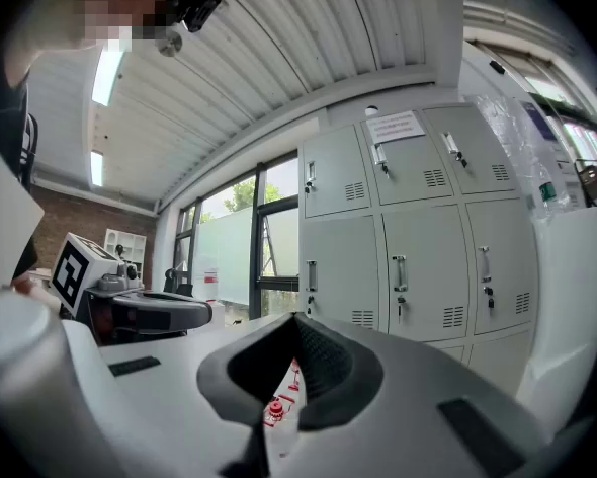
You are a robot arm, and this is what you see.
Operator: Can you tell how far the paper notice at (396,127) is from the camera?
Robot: Maybe 0.48 m.
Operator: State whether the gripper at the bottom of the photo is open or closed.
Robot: Partly open
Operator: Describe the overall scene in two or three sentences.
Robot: A wide-angle view from a gripper shows an indoor room with a bank of grey metal lockers beside tall dark-framed windows. Another gripper-like device with a black-and-white marker cube is on the left, and a brick wall and white shelves are visible in the background. Long lights hang from a ridged white ceiling.
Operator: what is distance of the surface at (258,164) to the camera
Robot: Approximately 1.88 m.
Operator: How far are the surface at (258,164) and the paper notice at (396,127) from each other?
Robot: I get 1.77 m.
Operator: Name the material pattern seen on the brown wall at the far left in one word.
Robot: Brick
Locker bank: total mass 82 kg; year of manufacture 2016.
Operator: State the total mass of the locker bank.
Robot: 82 kg
